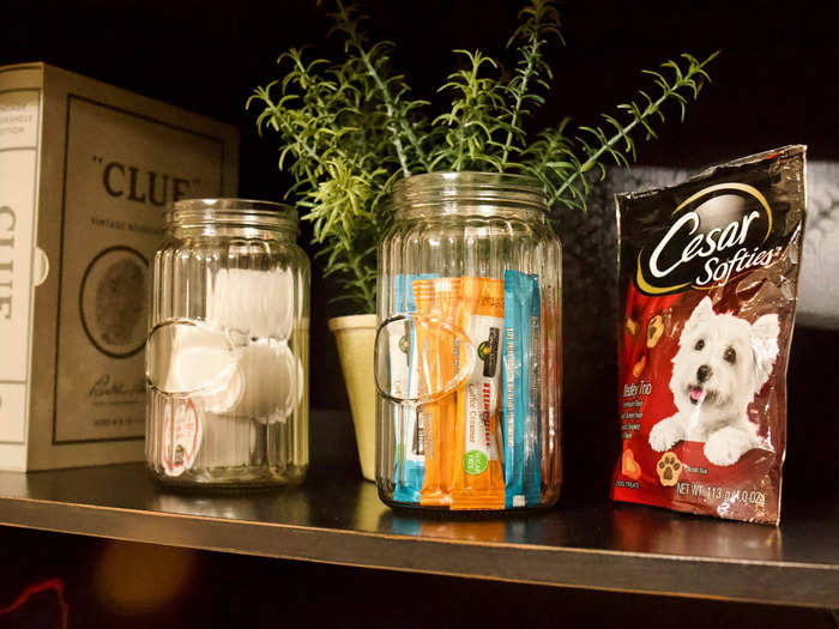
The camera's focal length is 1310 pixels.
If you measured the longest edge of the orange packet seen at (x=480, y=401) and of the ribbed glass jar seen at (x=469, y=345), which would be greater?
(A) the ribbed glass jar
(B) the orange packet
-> A
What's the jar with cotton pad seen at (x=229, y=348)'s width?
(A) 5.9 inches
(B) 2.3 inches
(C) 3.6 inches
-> C
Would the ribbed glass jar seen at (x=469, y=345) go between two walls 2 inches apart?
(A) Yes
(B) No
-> B
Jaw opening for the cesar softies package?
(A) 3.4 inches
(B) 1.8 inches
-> A
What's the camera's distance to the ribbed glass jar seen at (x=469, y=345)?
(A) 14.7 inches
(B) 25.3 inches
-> B
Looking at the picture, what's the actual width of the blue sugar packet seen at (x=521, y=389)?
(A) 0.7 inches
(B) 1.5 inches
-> A
